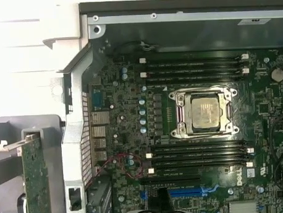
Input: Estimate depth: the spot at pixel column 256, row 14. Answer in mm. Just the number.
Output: 214
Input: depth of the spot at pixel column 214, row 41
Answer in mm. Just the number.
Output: 317
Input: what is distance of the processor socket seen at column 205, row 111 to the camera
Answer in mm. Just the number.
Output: 353
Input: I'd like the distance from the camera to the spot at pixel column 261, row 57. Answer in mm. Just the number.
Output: 363
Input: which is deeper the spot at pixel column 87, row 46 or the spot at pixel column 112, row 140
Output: spot at pixel column 112, row 140
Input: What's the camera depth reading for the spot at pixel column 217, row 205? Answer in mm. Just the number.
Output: 356
